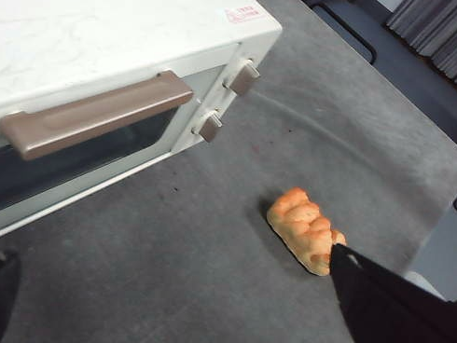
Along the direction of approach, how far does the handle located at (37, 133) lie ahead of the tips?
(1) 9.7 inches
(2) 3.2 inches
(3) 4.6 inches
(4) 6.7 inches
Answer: 3
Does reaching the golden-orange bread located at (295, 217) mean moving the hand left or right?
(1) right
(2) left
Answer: 1
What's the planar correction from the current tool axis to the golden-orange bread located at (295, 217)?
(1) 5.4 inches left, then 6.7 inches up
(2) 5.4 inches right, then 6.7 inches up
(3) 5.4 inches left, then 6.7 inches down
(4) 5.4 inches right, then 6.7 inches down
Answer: 4
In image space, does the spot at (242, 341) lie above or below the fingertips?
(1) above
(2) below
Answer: 2
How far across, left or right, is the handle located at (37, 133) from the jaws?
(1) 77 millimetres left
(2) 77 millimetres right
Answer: 1
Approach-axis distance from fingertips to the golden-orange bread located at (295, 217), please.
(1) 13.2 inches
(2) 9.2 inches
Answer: 1
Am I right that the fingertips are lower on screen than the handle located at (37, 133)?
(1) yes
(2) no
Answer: 1
